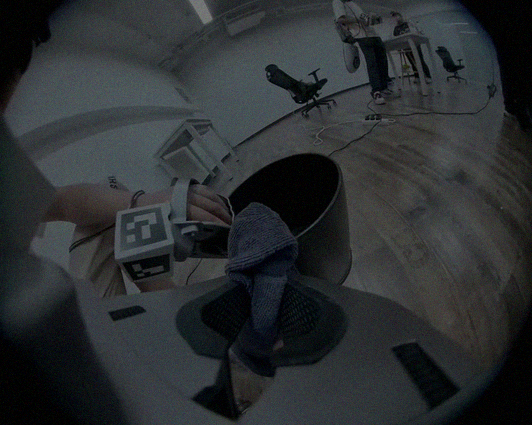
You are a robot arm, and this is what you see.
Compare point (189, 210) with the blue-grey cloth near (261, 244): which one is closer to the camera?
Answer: The blue-grey cloth near (261, 244), it seems.
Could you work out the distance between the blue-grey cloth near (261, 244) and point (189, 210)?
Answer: Close to 11.7 cm.
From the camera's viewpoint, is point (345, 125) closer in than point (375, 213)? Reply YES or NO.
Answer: NO
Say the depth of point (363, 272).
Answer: About 23.0 cm from the camera.
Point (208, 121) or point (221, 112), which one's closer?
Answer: Closer: point (208, 121)
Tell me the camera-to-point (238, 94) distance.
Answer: I'd estimate 246.4 cm.
